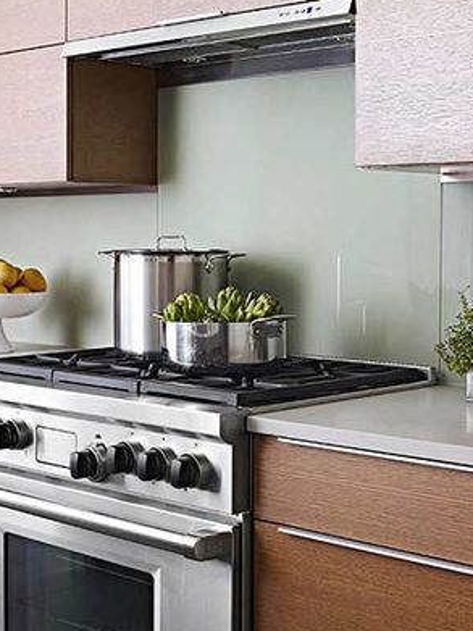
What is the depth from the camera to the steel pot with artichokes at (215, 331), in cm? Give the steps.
Opposite edges: (159, 324), (291, 316)
Real size across the line of sight ≈ 28.0 cm
Size in pixels = √((291 − 159)² + (324 − 316)²) = 132 px
Focal length ≈ 1260 px
Depth = focal length × real size / size in pixels = 1260 × 28.0 / 132 = 267.3 cm
